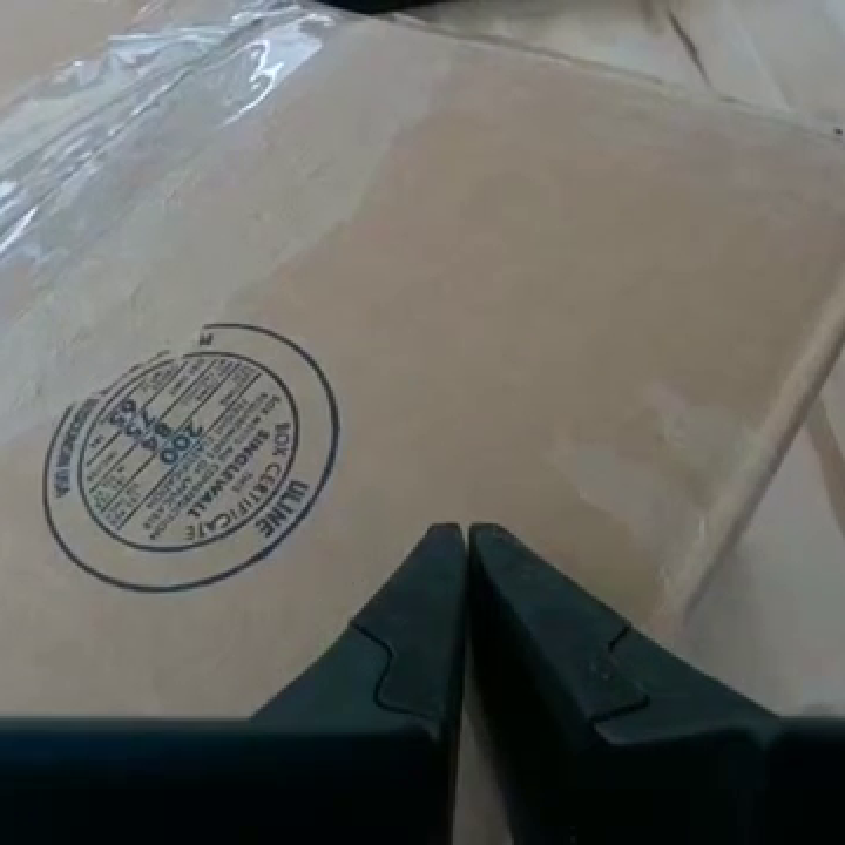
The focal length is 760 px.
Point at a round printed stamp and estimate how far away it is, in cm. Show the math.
Position in the image: (193, 454)
Edges: (60, 541), (330, 389)
Size in pixels = √((330 − 60)² + (541 − 389)²) = 310 px
Actual size ≈ 5.2 cm
Depth = focal length × actual size / size in pixels = 760 × 5.2 / 310 = 12.7 cm
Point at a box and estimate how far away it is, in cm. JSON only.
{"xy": [346, 280], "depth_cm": 14.7}
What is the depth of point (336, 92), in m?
0.178
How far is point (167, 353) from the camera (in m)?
0.145
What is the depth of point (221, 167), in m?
0.171
